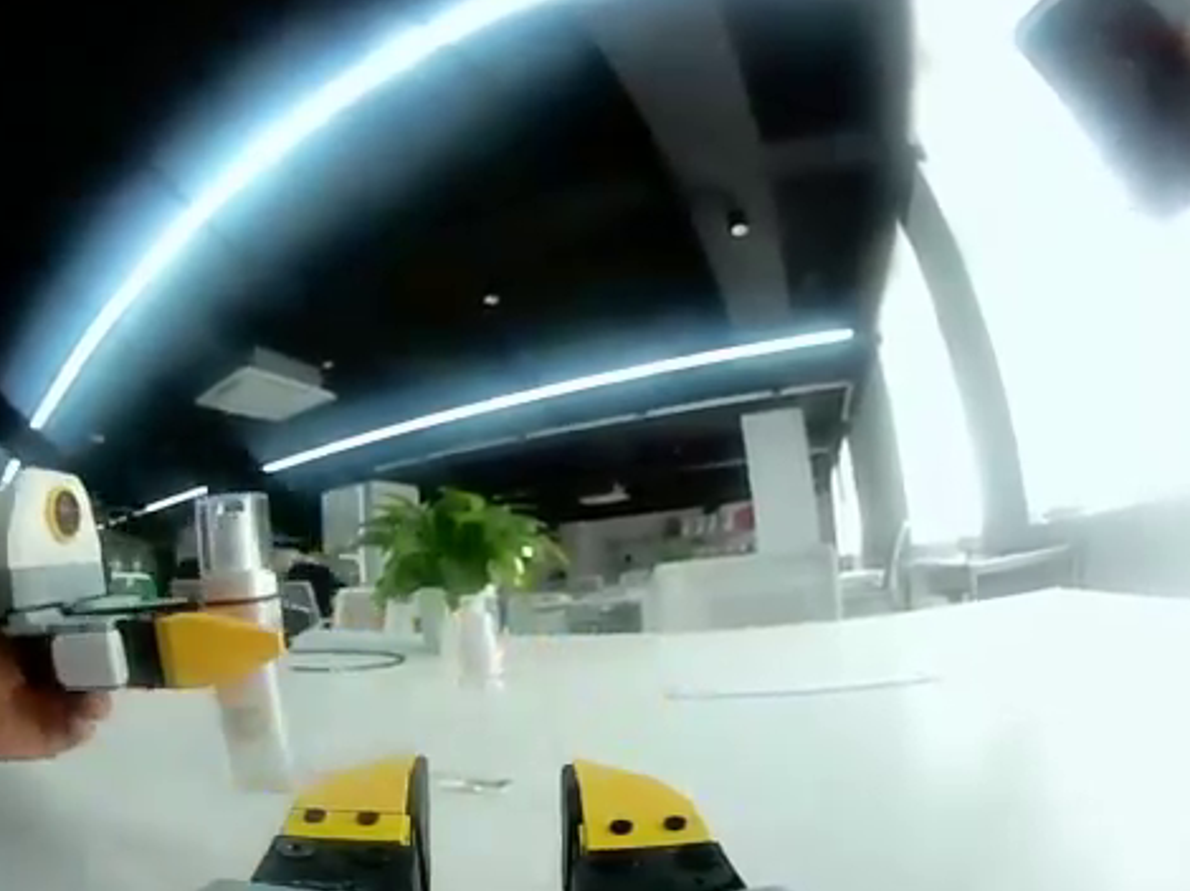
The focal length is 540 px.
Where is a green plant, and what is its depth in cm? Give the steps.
Position in the image: (454, 542)
Opposite edges: (386, 565), (538, 519)
Apparent size = √((538 − 386)² + (565 − 519)²) = 159 px
Real size ≈ 29.6 cm
Depth = focal length × real size / apparent size = 540 × 29.6 / 159 = 100.5 cm
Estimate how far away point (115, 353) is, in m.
3.03
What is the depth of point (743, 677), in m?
0.56
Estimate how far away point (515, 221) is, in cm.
253.4
